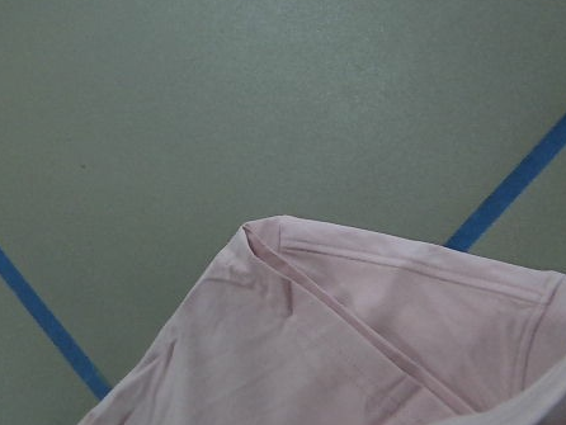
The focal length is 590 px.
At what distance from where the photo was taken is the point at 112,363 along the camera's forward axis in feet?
1.031

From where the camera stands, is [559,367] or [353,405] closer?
[559,367]

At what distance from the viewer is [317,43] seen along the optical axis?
31.9cm

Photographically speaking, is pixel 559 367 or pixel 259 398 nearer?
pixel 559 367

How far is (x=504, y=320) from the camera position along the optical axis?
25.9 cm

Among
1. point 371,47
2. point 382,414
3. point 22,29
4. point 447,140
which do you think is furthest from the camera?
point 22,29

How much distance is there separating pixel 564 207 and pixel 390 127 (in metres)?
0.090

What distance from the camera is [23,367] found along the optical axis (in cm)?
32.8

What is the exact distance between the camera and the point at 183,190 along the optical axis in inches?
12.75

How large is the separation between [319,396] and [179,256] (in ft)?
0.342

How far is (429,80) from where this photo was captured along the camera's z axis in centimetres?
29.6

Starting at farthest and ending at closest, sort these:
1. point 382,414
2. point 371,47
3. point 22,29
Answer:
1. point 22,29
2. point 371,47
3. point 382,414

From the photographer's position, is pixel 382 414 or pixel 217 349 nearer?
pixel 382 414

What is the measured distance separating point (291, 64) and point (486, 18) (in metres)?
0.104

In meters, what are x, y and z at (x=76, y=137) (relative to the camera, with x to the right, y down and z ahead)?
(-0.122, -0.044, 0.351)

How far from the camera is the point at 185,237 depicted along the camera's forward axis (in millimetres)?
318

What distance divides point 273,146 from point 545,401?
0.177m

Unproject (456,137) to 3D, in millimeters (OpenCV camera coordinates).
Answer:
(85, -37, 286)

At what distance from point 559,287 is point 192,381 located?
0.180 m

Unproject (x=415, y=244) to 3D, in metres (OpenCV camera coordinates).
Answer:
(0.063, 0.015, 0.279)

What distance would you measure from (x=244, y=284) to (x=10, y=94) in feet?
0.661

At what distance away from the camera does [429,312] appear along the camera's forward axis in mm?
270

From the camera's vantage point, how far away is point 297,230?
0.298m
